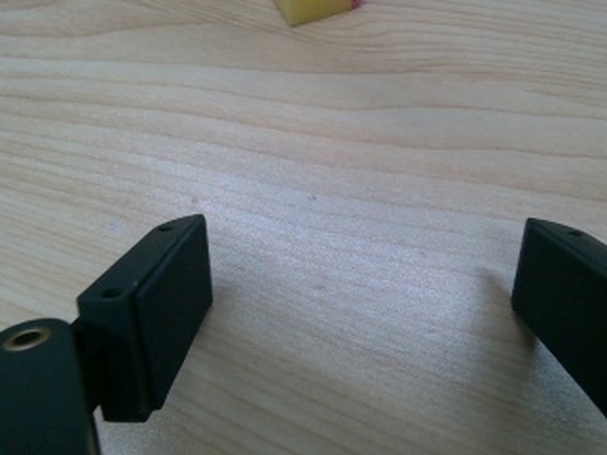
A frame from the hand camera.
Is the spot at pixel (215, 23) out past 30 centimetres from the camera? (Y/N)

N

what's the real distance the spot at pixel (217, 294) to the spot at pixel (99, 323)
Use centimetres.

4.5 centimetres

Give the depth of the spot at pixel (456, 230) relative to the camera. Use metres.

0.111 metres

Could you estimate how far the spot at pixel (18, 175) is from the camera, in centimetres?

12.7 centimetres

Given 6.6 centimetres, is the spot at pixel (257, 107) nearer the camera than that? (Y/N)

N

